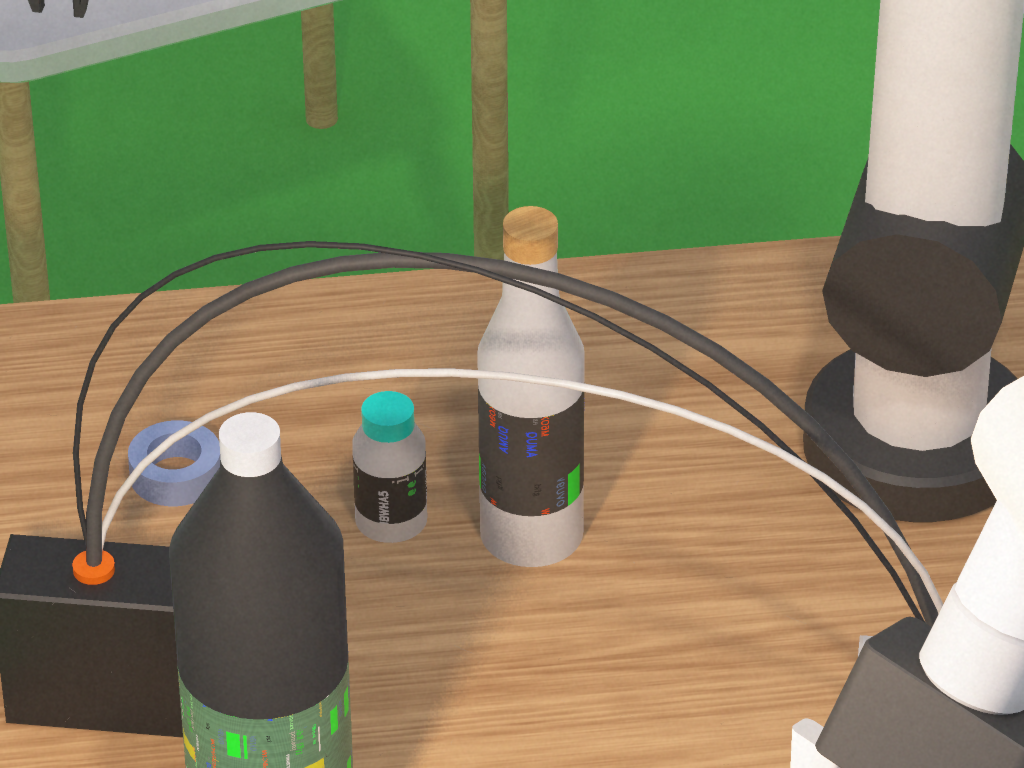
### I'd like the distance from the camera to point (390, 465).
8.3 feet

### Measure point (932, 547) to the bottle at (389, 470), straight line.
1.0 feet

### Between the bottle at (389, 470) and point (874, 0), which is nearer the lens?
the bottle at (389, 470)

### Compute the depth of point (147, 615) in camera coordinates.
7.9 feet

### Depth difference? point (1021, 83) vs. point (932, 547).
4.5 feet

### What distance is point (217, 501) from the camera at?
7.2 feet

